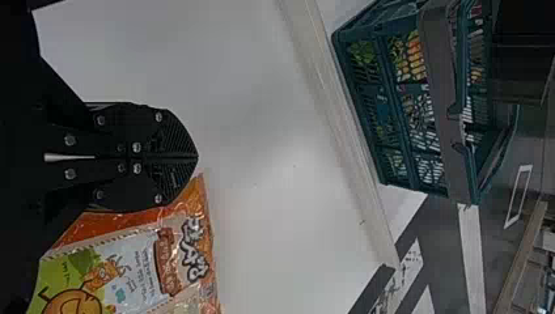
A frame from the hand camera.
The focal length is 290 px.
Order the spot at pixel (358, 249) and the orange bag at pixel (140, 266) by distance to the camera: which is closest?
the orange bag at pixel (140, 266)

checking depth order, the spot at pixel (267, 172) or the spot at pixel (202, 145) nearer the camera?
the spot at pixel (202, 145)

What's the camera depth reading for the spot at pixel (337, 268)? No need to be exact.
49cm

Is the spot at pixel (461, 208) less than 200cm out from the lens? Reply YES or NO.
NO

Report the depth value at the spot at pixel (195, 208). No need to be exact.
25cm

How far is the spot at pixel (147, 220) from where the picture was taken? No need to be exact.
23cm

